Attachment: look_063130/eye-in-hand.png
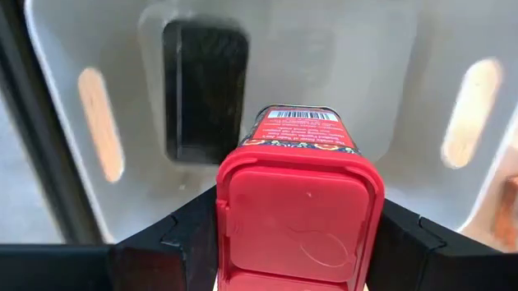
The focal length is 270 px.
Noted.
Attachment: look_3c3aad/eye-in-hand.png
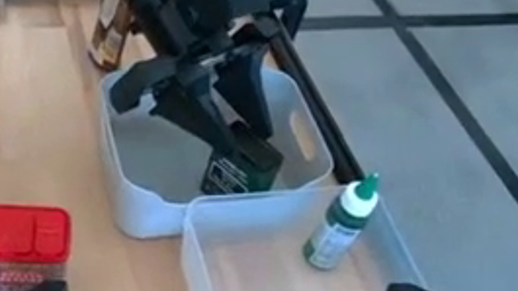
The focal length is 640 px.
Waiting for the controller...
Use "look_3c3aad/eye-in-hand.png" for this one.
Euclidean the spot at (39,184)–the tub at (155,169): 11.2 cm
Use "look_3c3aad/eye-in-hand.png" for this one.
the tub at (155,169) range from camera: 61.5 cm
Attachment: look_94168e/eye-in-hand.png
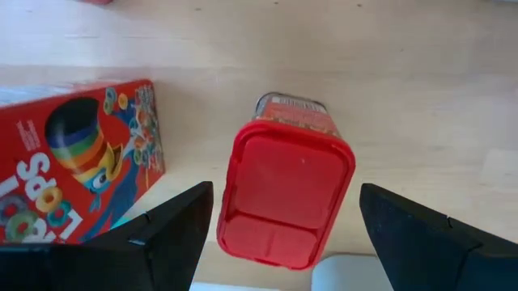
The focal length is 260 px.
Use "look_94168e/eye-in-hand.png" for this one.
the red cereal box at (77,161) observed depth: 11.6 cm
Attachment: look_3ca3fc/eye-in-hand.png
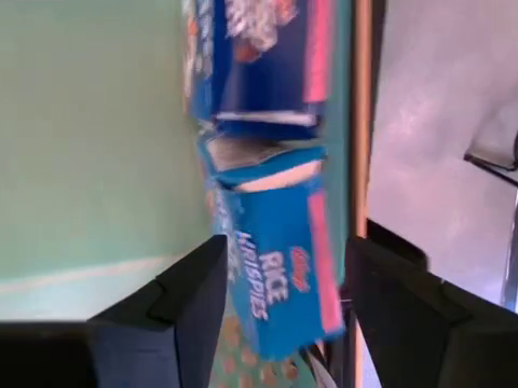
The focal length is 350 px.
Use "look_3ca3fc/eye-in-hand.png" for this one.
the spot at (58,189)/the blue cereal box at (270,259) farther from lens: the spot at (58,189)
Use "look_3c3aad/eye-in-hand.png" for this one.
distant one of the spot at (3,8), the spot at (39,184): the spot at (3,8)
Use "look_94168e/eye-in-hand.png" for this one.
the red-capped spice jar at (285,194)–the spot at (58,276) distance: 7.7 cm
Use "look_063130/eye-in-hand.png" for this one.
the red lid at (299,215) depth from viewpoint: 7.4 cm
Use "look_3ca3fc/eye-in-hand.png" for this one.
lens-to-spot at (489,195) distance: 142.0 cm
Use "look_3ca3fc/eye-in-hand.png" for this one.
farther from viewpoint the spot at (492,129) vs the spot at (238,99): the spot at (492,129)
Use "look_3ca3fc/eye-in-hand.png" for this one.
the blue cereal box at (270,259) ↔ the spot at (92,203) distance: 14.7 cm
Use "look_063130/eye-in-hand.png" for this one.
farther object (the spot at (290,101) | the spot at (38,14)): the spot at (290,101)
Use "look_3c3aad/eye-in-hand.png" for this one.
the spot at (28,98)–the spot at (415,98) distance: 180.7 cm
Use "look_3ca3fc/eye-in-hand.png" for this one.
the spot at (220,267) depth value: 8.9 cm
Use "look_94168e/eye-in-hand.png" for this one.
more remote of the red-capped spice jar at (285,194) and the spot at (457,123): the spot at (457,123)
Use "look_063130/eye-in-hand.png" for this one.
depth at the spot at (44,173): 18.8 cm
